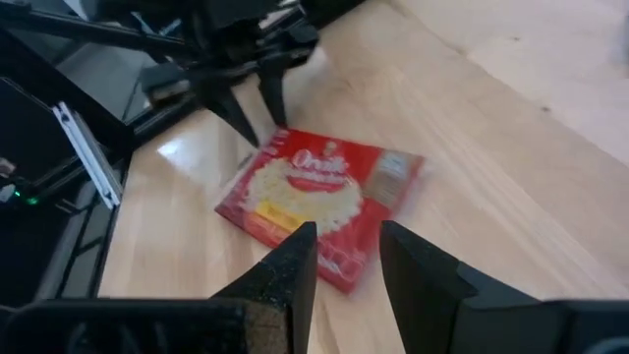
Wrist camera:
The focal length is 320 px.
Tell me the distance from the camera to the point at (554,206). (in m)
0.168
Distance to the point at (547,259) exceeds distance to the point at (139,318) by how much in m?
0.121
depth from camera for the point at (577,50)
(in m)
0.218
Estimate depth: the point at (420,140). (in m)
0.236
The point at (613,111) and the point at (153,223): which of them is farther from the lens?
point at (153,223)
